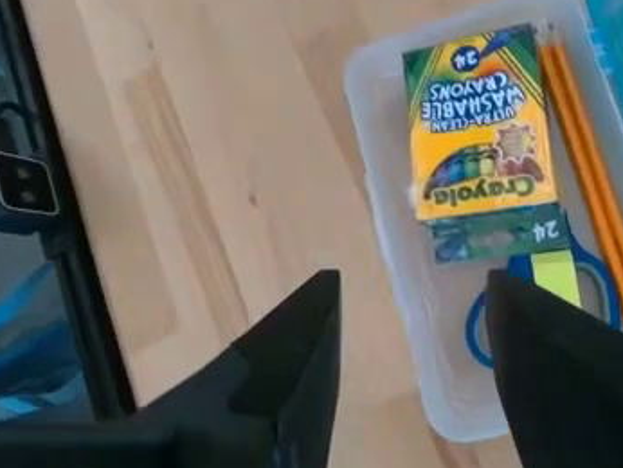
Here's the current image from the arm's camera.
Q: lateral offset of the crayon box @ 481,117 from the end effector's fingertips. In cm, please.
5.3 cm to the right.

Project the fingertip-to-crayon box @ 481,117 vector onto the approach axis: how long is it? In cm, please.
About 20.1 cm along the axis.

